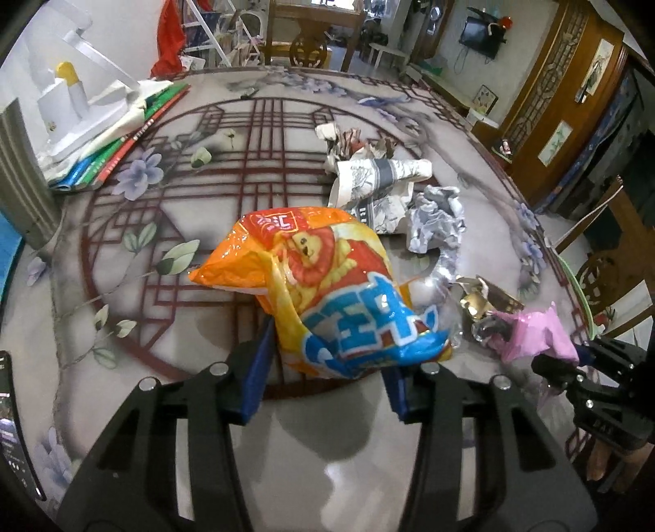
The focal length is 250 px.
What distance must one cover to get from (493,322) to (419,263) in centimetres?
8.8

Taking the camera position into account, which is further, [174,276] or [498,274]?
[498,274]

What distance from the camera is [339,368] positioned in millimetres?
85

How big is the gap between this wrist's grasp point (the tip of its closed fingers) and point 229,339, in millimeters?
72

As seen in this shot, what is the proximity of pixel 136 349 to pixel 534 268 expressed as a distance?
17.43 inches

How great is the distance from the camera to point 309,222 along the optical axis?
0.11 metres

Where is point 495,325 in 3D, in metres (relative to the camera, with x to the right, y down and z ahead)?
(0.130, 0.053, 0.157)

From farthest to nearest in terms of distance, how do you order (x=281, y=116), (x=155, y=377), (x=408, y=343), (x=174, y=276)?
(x=281, y=116), (x=174, y=276), (x=155, y=377), (x=408, y=343)

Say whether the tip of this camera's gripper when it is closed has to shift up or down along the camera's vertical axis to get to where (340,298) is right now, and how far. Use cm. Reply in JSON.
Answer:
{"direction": "up", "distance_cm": 2.1}

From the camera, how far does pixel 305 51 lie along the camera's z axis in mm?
825

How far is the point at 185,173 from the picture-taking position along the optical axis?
0.23 metres

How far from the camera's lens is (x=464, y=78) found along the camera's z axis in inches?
88.86

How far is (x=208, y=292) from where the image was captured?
0.559ft

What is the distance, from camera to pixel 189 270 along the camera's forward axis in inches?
6.93

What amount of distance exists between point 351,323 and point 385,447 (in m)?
0.12

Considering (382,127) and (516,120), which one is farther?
(516,120)

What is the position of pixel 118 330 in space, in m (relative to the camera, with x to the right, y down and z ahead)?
(-0.156, 0.056, 0.136)

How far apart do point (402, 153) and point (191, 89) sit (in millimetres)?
417

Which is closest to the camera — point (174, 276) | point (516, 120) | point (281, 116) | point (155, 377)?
point (155, 377)

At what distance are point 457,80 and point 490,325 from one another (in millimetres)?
3626

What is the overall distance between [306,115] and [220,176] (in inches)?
7.22

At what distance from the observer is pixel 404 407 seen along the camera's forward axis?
64mm

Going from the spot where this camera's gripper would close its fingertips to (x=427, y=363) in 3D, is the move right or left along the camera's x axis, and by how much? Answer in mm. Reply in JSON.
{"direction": "right", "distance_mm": 35}

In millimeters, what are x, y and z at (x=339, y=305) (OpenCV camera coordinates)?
(5, 16, 85)

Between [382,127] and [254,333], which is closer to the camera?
[254,333]

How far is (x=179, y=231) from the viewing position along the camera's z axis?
193 mm

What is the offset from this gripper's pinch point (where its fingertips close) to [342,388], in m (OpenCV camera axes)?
(0.011, 0.053, 0.021)
